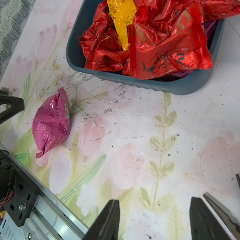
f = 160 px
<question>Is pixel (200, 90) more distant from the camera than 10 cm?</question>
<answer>yes</answer>
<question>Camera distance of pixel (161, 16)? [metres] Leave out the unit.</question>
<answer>0.16</answer>
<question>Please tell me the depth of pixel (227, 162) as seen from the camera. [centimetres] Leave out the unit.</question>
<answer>18</answer>
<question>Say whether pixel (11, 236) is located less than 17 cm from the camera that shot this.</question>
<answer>no</answer>
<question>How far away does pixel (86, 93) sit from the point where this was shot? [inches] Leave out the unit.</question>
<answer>14</answer>
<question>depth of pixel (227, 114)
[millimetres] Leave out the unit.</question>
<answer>188</answer>
